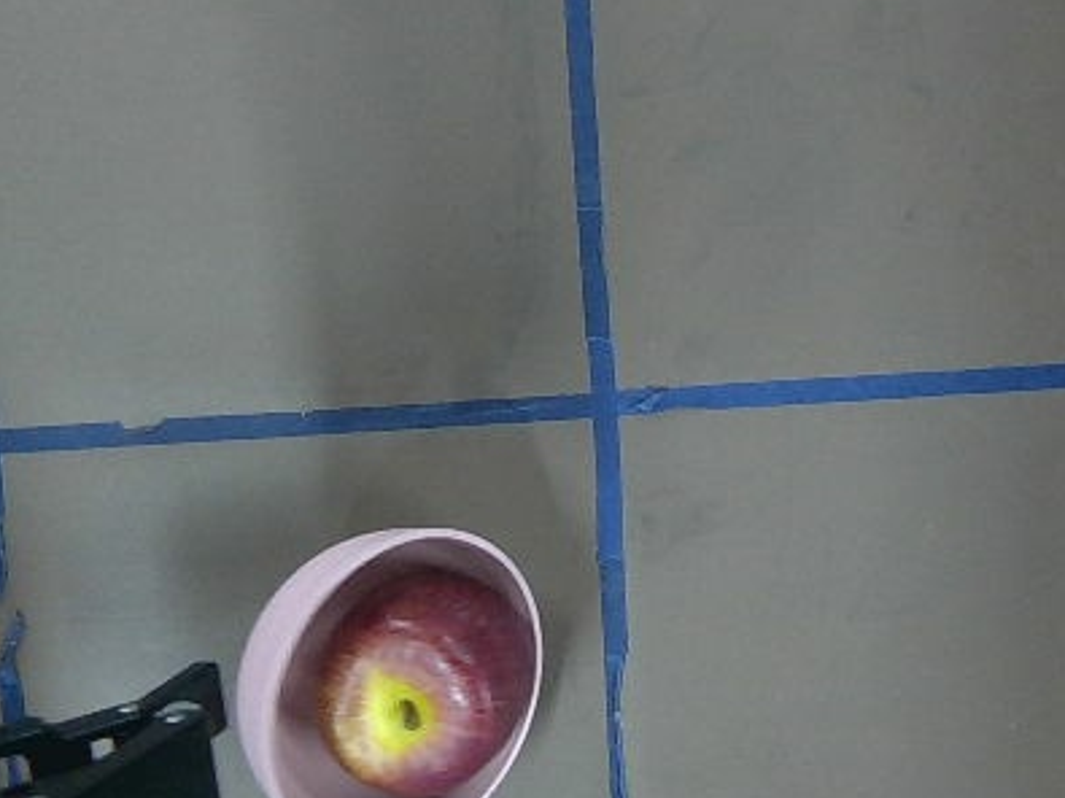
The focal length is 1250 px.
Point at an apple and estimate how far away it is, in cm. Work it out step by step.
Pixel: (427, 661)
Endpoints: (342, 762), (505, 600)
Apparent span = sqrt((505 - 342)^2 + (762 - 600)^2) = 230 px
Actual span ≈ 8.6 cm
Distance from the camera = focal length * actual span / apparent span = 1250 * 8.6 / 230 = 46.7 cm
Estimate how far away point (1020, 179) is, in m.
0.486
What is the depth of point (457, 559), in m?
0.498
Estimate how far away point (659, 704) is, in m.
0.508
